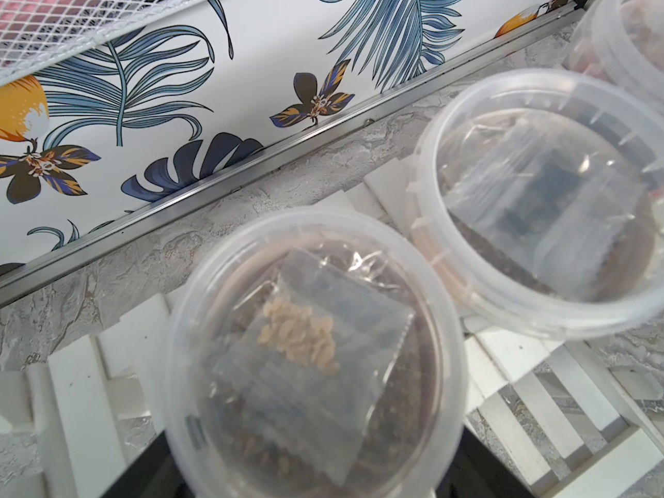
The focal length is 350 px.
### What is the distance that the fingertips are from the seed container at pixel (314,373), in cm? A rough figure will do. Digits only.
3

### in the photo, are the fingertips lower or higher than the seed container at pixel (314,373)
lower

